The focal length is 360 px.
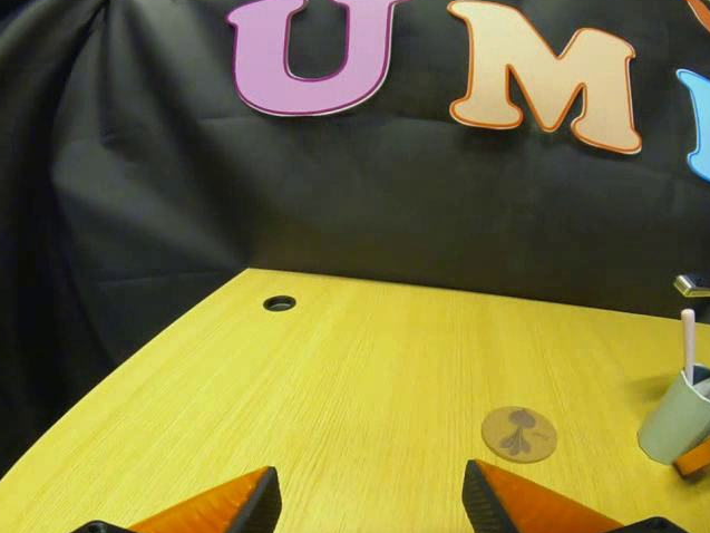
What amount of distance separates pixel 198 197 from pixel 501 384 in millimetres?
628

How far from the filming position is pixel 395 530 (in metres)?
0.194

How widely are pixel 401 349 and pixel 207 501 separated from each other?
38.7cm

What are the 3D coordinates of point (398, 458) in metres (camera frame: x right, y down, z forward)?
(0.038, 0.191, 0.270)

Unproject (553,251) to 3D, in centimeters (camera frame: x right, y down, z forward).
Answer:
(34.3, -4.2, 55.4)

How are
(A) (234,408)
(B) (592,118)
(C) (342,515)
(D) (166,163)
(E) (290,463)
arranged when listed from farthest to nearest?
(D) (166,163) > (B) (592,118) > (A) (234,408) > (E) (290,463) > (C) (342,515)

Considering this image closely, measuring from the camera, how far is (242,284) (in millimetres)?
646

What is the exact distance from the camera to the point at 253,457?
0.896 ft

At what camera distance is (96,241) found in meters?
0.641

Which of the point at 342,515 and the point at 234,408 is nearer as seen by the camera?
the point at 342,515

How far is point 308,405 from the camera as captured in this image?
0.348 metres

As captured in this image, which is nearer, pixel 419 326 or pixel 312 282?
pixel 419 326

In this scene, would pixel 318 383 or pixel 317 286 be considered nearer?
pixel 318 383

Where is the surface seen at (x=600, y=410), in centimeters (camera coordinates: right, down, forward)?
(29.2, 18.1, 31.6)

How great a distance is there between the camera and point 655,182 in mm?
452

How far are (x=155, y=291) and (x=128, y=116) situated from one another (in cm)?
44.2

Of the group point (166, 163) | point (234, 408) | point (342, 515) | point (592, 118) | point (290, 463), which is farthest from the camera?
point (166, 163)

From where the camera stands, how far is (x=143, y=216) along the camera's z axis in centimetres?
63.9

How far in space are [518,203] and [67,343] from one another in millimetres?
1028

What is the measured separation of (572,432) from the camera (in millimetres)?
289

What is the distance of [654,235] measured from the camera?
0.490 m

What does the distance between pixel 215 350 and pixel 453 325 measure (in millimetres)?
348

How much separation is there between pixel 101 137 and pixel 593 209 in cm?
97.2
